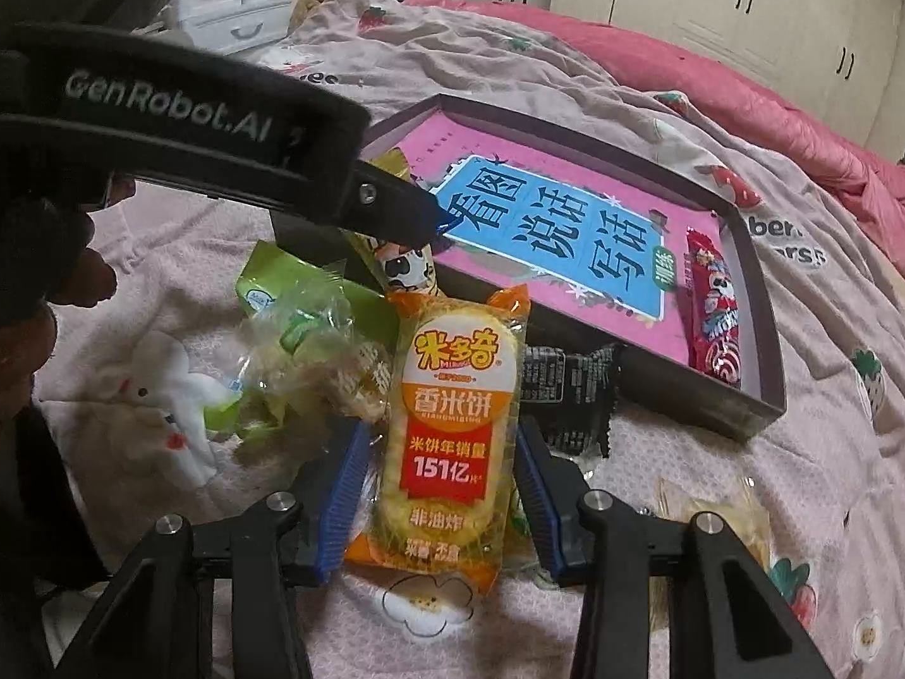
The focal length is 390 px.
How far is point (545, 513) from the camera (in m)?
0.078
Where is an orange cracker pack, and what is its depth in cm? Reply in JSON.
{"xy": [440, 509], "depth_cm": 10.3}
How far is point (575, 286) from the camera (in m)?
0.213
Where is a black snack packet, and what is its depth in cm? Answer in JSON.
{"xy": [570, 392], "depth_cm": 14.2}
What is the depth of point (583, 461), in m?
0.146
